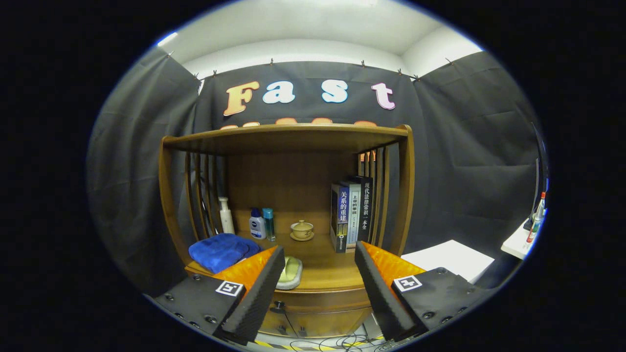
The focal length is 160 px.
**Along the viewing direction, how far away is the saucer near (302,238), in millimeters?**
570 mm

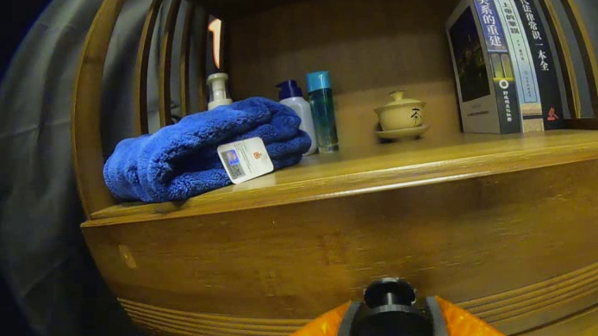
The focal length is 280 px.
**Along the viewing direction, how far away is the black drawer knob near (390,318), in millimeters?**
104 mm

